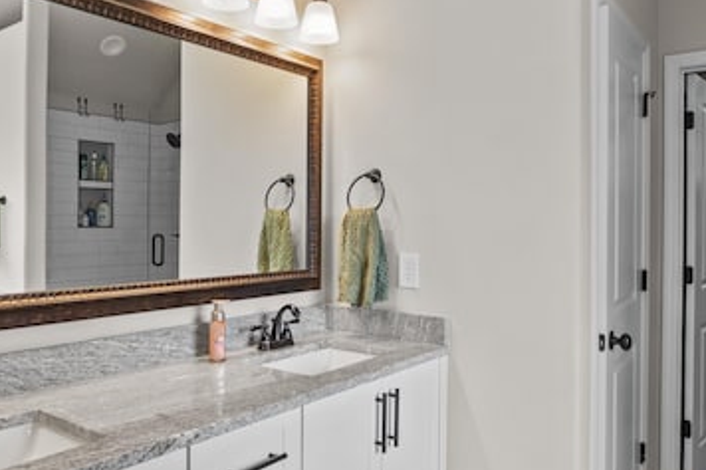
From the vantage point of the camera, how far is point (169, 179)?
6.70ft

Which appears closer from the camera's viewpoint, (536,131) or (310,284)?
(536,131)

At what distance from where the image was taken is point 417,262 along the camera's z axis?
7.80ft

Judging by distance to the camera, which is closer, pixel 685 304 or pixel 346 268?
pixel 346 268

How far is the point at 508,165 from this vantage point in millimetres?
2153

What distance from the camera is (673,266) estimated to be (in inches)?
122

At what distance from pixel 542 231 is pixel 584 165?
24 centimetres

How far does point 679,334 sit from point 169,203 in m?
2.46

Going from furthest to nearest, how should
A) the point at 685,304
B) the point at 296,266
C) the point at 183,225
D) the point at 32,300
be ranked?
the point at 685,304 → the point at 296,266 → the point at 183,225 → the point at 32,300

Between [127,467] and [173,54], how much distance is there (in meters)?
1.30

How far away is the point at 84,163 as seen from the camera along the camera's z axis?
1.83 meters

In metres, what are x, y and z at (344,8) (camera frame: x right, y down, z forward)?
(-0.04, -0.90, 2.54)

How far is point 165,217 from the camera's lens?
202cm

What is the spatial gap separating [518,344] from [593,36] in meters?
1.04

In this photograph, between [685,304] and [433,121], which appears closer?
[433,121]

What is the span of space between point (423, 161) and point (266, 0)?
784 millimetres

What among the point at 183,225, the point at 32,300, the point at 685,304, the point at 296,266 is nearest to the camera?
the point at 32,300

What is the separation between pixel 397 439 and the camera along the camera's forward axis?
80.8 inches

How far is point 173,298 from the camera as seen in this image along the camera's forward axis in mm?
2012

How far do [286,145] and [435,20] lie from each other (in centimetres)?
71

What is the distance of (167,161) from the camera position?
6.66 ft

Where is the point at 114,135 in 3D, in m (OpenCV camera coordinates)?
(-0.71, -0.30, 1.91)

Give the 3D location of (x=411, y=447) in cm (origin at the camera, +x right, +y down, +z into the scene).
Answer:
(19, 69, 213)
